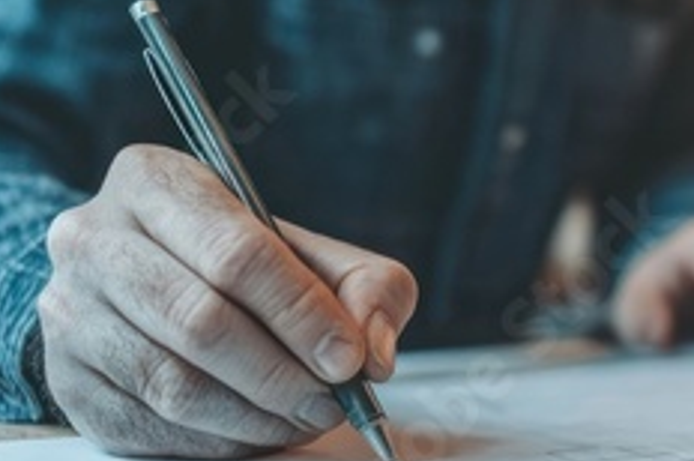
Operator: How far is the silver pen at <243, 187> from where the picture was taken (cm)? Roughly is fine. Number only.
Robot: 46
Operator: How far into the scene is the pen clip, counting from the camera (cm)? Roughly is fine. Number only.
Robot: 47
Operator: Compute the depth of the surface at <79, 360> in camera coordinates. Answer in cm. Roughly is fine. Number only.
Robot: 47
